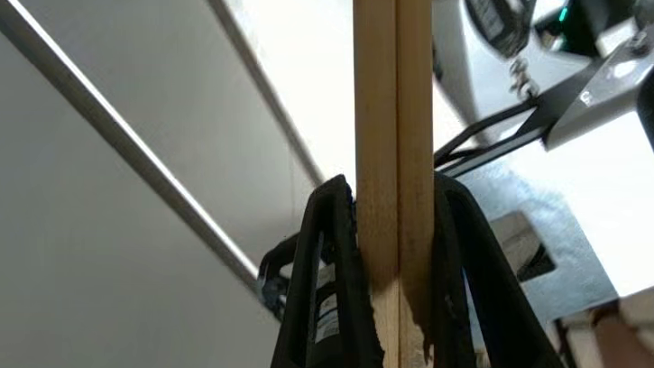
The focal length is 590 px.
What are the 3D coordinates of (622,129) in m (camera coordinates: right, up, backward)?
(0.151, 0.028, -0.295)

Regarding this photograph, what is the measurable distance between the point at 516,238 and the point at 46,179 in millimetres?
301

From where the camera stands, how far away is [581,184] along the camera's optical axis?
1.043 ft

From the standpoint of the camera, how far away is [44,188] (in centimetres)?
38.1

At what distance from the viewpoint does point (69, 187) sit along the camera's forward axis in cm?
40.5

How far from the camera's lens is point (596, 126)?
29.9cm

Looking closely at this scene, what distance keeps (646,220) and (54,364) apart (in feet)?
1.136

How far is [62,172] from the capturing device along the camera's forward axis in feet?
1.326

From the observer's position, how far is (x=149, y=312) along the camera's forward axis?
1.434ft

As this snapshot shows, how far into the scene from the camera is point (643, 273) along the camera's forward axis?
1.107ft

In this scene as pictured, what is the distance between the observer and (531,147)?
0.314 m

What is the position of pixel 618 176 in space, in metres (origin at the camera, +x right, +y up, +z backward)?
(0.157, 0.004, -0.310)

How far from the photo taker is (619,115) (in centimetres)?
29.3

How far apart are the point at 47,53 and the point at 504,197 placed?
0.336 meters

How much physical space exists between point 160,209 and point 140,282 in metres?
0.080

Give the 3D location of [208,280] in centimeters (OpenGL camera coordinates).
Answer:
(-10.9, -9.0, -53.8)

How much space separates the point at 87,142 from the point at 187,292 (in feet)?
0.478
